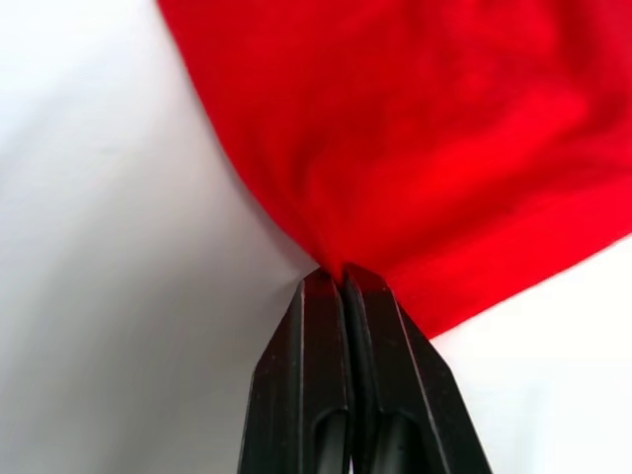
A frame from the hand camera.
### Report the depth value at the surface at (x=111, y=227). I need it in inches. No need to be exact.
The camera is 4 in from the surface at (x=111, y=227).

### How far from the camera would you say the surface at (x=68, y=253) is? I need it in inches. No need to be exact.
Somewhere near 4 in.

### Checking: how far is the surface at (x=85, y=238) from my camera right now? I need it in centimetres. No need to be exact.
It's roughly 10 cm from the lens.

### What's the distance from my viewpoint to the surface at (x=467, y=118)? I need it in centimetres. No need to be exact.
Estimated at 11 cm.

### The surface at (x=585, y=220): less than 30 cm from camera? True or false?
True.

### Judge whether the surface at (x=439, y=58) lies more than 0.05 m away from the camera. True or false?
True.

